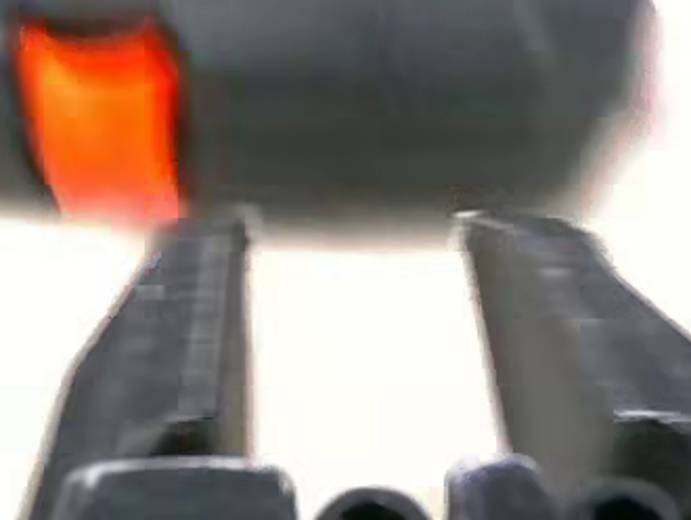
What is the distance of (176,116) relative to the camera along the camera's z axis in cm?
16.2

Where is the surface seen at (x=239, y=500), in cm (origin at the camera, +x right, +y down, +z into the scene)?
(-0.7, 1.6, 5.7)

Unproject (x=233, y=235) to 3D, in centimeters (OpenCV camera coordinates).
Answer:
(-1.2, -0.3, 9.0)

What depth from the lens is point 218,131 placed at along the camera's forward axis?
0.164m

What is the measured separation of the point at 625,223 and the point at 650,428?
0.482 feet

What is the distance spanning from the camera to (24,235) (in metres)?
0.190

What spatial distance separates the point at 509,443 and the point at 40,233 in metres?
0.137

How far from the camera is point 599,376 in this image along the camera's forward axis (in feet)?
0.225

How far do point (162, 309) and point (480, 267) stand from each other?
42mm

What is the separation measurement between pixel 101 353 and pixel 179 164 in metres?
0.103

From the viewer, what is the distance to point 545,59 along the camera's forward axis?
16.4 centimetres

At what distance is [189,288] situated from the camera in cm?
7.8

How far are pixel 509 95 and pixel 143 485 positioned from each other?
0.417ft

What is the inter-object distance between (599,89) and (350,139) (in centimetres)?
5.2

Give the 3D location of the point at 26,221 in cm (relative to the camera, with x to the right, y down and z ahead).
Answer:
(-7.6, -0.9, 19.2)

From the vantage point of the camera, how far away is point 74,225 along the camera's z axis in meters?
0.191

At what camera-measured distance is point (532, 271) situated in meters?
0.082

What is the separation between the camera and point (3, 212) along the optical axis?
0.188 m
